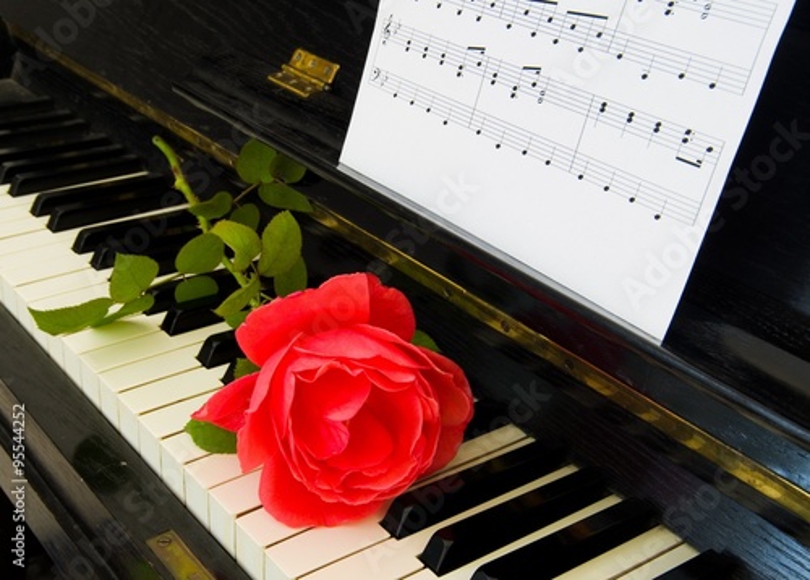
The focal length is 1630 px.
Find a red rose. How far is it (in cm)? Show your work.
Location: (339, 400)
Edge pixels: (264, 504), (410, 307)
Size in the image = √((410 − 264)² + (504 − 307)²) = 245 px
True size ≈ 10.7 cm
Distance from the camera = focal length × true size ÷ size in the image = 1630 × 10.7 ÷ 245 = 71.2 cm
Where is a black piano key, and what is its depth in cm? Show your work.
Location: (468, 488)
Edge pixels: (383, 525), (561, 451)
Size in the image = √((561 − 383)² + (525 − 451)²) = 193 px
True size ≈ 8.8 cm
Distance from the camera = focal length × true size ÷ size in the image = 1630 × 8.8 ÷ 193 = 74.3 cm
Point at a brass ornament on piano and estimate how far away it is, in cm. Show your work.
Location: (305, 73)
Edge pixels: (268, 78), (339, 68)
Size in the image = √((339 − 268)² + (78 − 68)²) = 72 px
True size ≈ 3.8 cm
Distance from the camera = focal length × true size ÷ size in the image = 1630 × 3.8 ÷ 72 = 86.0 cm
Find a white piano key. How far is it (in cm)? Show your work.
Location: (133, 355)
Edge pixels: (81, 375), (224, 323)
Size in the image = √((224 − 81)² + (375 − 323)²) = 152 px
True size ≈ 7.7 cm
Distance from the camera = focal length × true size ÷ size in the image = 1630 × 7.7 ÷ 152 = 82.6 cm
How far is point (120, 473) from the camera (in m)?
0.79
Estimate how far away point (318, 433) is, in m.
0.70
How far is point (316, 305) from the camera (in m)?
0.73
